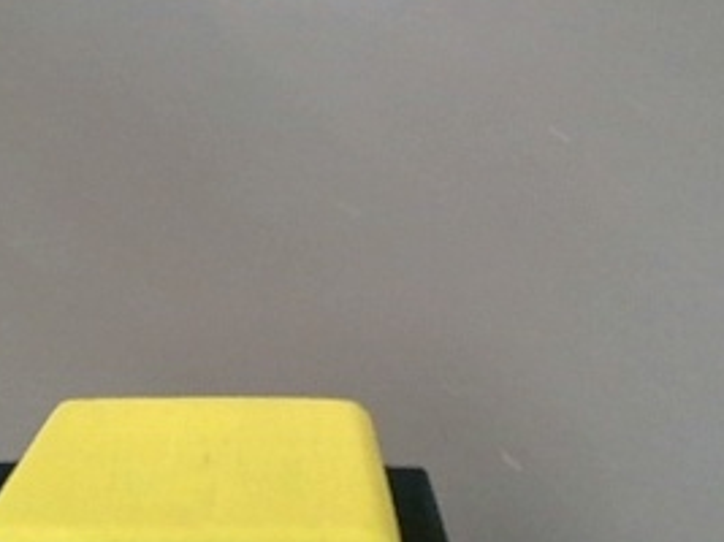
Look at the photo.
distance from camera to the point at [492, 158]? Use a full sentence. The camera is separated from the point at [492, 158] by 0.458 metres.
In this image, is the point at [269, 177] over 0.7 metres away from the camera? No.
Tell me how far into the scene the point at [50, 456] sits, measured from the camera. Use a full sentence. The point at [50, 456] has a depth from the camera of 0.136 metres.
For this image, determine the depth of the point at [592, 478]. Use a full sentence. The point at [592, 478] appears at a camera distance of 0.480 metres.
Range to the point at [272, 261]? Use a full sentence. The distance between the lens and the point at [272, 261] is 0.469 metres.
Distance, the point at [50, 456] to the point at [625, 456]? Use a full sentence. The distance of the point at [50, 456] from the point at [625, 456] is about 0.379 metres.
